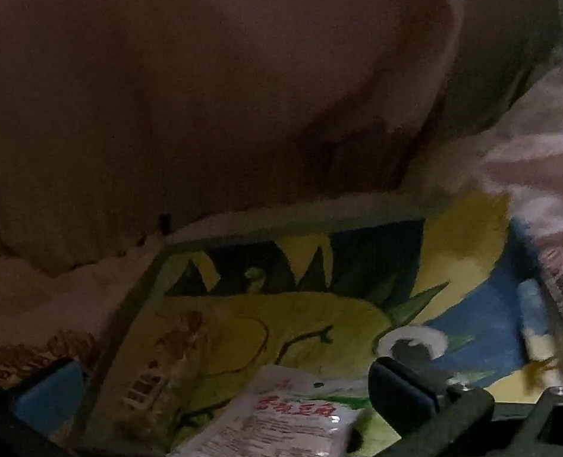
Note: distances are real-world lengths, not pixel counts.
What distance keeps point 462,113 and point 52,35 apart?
2.034ft

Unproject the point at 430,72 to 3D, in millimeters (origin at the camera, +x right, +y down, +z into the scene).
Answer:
(179, -185, 484)

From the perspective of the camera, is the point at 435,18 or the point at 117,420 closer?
the point at 117,420

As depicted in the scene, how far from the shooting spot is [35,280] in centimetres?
47.3

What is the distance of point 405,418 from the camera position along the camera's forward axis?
0.345ft

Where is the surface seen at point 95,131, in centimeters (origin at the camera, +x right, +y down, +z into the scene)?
(-26.4, -14.3, 58.9)

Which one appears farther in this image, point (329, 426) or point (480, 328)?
point (480, 328)

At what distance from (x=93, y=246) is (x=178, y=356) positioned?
0.31 meters

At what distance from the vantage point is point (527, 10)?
653 millimetres

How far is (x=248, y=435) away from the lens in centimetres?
24.3

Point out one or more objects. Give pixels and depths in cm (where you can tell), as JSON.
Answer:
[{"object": "large pink pillow", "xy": [131, 70], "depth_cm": 56.4}, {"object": "clear-wrapped snack bar", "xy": [160, 372]}, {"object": "white printed packet", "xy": [273, 432], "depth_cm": 24.2}, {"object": "shallow tray", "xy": [339, 313], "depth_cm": 37.0}]

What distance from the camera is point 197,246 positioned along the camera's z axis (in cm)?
46.7

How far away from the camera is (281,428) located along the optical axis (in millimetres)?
246

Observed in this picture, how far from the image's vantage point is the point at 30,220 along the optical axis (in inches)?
21.83

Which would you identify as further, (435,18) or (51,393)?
(435,18)

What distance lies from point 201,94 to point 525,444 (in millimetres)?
577

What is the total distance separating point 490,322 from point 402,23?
0.37 m

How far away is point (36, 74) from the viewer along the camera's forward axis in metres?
0.54
